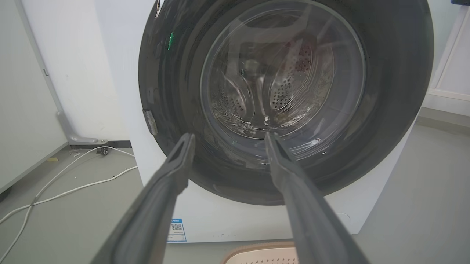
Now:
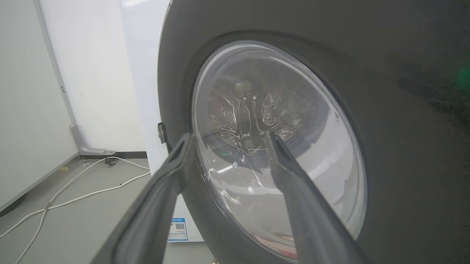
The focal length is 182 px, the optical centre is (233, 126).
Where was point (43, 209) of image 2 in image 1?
[28, 205]
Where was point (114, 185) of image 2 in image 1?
[106, 177]
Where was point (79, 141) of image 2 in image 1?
[68, 129]
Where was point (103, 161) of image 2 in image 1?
[95, 151]
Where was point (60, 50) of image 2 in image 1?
[39, 27]
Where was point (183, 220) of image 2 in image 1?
[179, 220]
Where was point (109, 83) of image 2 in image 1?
[95, 65]
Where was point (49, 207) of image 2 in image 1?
[35, 203]
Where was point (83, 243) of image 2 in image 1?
[71, 243]
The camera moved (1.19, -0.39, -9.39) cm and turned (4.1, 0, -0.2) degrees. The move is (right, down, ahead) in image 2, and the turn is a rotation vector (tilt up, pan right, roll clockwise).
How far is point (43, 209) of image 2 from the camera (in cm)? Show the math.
In image 1: (28, 205)
Lens distortion: too large to triangulate
Depth by eye ≈ 75.8 cm
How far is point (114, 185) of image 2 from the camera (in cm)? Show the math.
In image 1: (106, 177)
Lens distortion: small
With the camera's turn undone = (106, 177) rotated by (-4.1, 0, 0.2) degrees = (103, 191)
Parallax in x = 103 - 114 = -11 px
Pixels from centre = 103 - 233 = -130 px
Depth = (focal length · move right - pixels from centre · move ahead) / parallax = (182 · 1.19 - (-130) · (-9.39)) / (-11) = (216.58 - 1220.7) / (-11) = -1004.12 / (-11) = 91.3 cm
